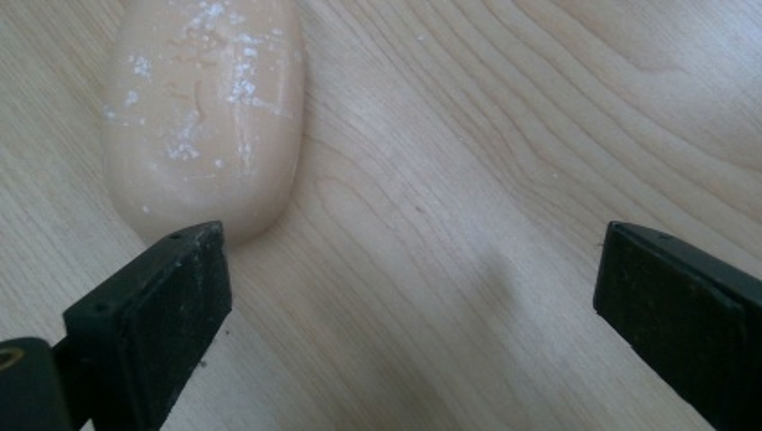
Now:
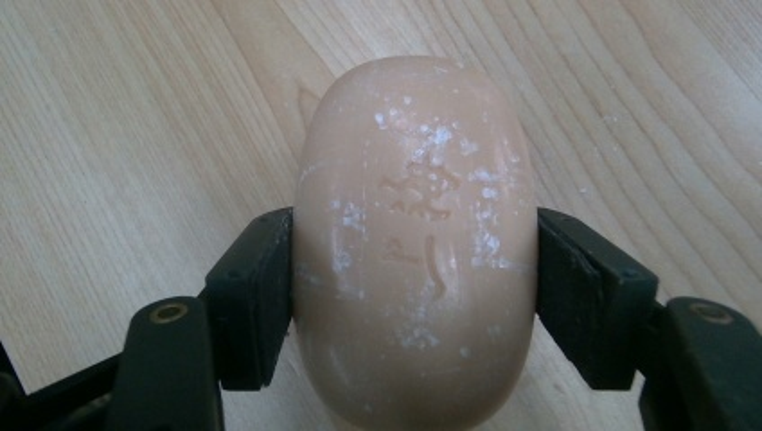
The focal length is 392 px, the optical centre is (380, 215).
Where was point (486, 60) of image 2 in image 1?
out of view
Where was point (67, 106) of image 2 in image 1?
out of view
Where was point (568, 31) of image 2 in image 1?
out of view
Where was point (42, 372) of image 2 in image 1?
out of view
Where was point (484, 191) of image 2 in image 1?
moved
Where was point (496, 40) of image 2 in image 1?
out of view
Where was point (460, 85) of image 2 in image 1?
out of view
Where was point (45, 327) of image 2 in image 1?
out of view
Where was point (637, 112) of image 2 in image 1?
out of view
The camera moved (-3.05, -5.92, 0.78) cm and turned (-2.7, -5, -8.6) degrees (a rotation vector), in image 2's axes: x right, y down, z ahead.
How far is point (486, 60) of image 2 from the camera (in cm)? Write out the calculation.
In image 1: out of view, so can't triangulate
Estimated depth ≈ 13.6 cm
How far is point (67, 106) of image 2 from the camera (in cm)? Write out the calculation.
In image 1: out of view, so can't triangulate
Estimated depth ≈ 13.8 cm
